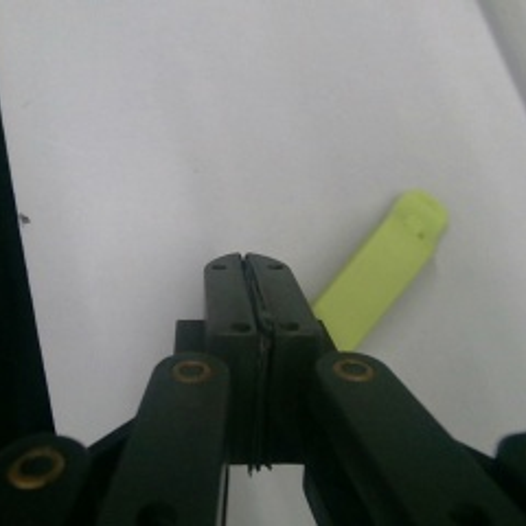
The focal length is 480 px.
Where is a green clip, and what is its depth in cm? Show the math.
Location: (380, 270)
Edge pixels: (359, 251), (405, 288)
Span in the image = sqrt((405 - 359)^2 + (288 - 251)^2) = 59 px
True span ≈ 1.4 cm
Distance from the camera = focal length * true span / span in the image = 480 * 1.4 / 59 = 11.4 cm
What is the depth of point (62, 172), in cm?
13.2
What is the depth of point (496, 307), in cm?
11.6
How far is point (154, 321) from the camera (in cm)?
12.2
